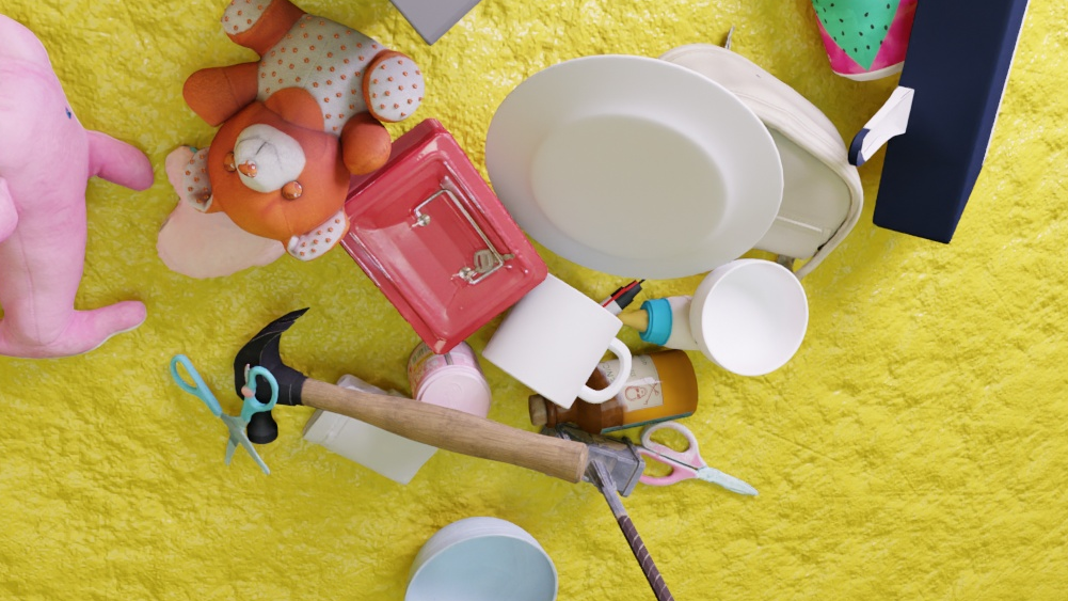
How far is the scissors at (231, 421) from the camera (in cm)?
84.2
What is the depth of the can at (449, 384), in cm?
87.4
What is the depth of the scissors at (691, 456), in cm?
103.1
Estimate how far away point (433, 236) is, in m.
0.764
